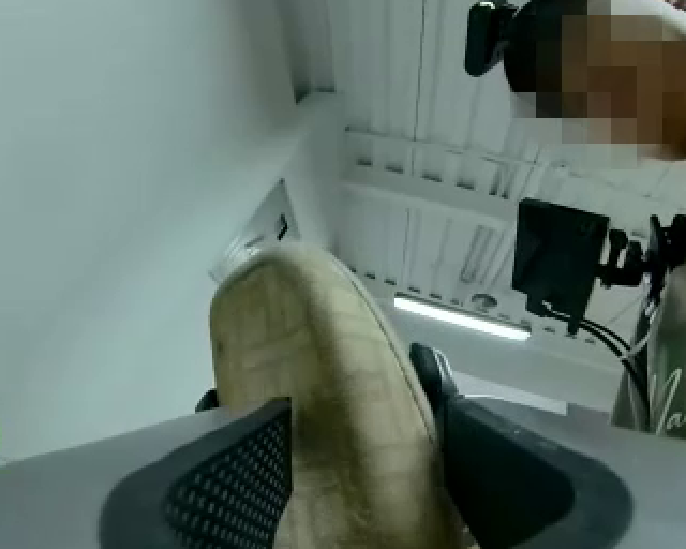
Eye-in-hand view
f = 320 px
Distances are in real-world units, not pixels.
direct distance the point at (511, 241)–the point at (133, 151): 242 centimeters
the point at (76, 176) depth: 83 centimeters
measured distance the point at (374, 277) to the point at (597, 357): 272 centimeters
measured depth of the point at (266, 174): 146 centimeters
